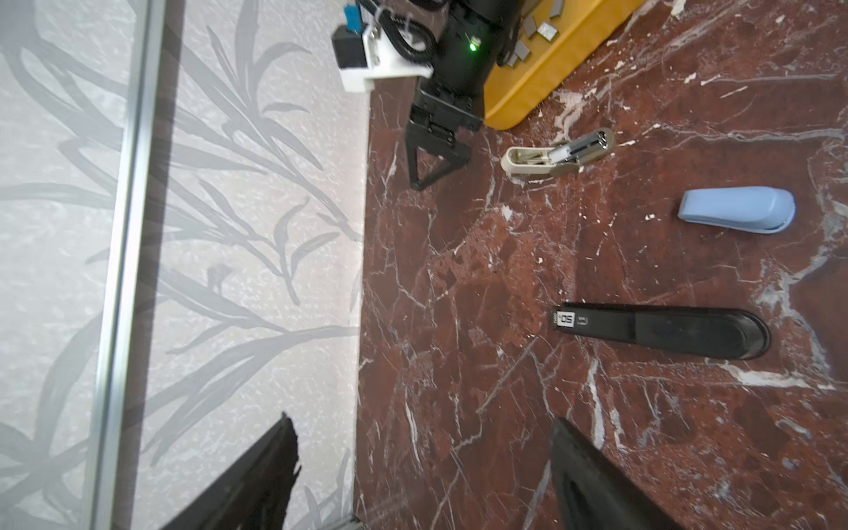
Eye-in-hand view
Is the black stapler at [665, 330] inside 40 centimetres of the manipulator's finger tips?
Yes.

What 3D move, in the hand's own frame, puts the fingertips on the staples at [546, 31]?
Right: 15.6 centimetres; up: 16.2 centimetres; forward: 38.1 centimetres.

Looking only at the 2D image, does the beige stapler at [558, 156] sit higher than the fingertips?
Yes.

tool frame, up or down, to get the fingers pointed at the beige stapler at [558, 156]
Up.

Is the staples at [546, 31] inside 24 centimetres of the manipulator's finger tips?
No.

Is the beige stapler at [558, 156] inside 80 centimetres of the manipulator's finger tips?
Yes.

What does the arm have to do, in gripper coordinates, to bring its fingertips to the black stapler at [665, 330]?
Right: 18.4 centimetres; down: 5.4 centimetres; forward: 11.5 centimetres.

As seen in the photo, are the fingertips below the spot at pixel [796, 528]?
No.

